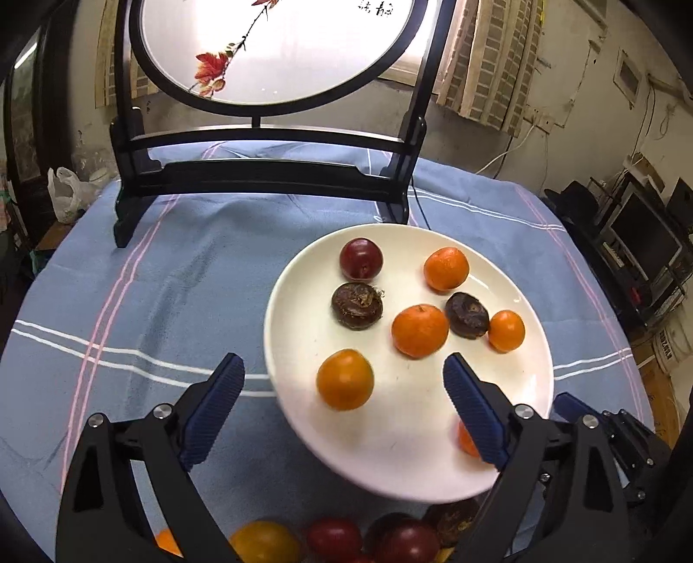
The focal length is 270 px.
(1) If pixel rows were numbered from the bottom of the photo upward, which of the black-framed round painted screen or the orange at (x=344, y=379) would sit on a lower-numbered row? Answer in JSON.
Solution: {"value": "the orange"}
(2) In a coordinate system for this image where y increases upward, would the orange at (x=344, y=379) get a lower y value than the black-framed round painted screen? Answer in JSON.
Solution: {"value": "yes"}
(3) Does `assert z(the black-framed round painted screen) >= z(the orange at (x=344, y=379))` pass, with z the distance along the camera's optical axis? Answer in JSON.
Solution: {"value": "yes"}
